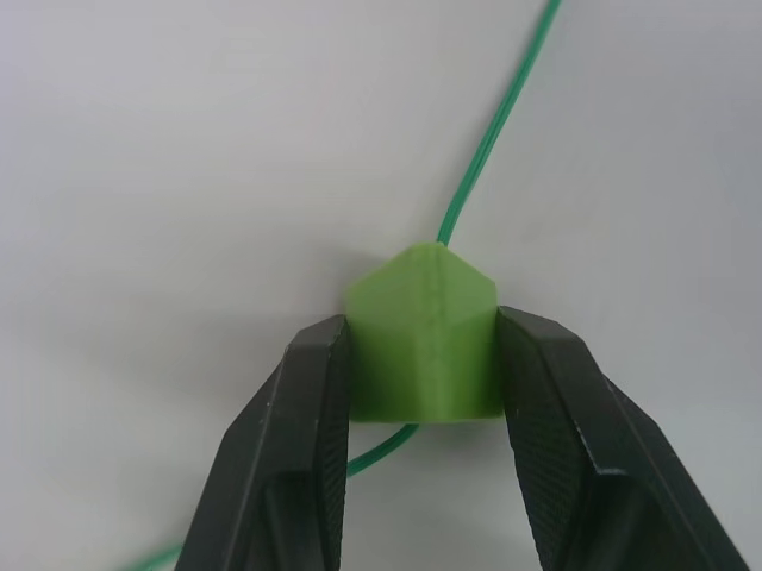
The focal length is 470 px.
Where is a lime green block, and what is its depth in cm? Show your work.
Pixel: (422, 314)
Edges: (418, 246), (426, 421)
Size in the image = √((426 − 418)² + (421 − 246)²) = 175 px
Actual size ≈ 3.0 cm
Depth = focal length × actual size ÷ size in the image = 470 × 3.0 ÷ 175 = 8.1 cm
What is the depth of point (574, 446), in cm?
6.1
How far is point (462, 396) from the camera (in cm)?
8.0
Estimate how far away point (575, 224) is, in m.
0.104
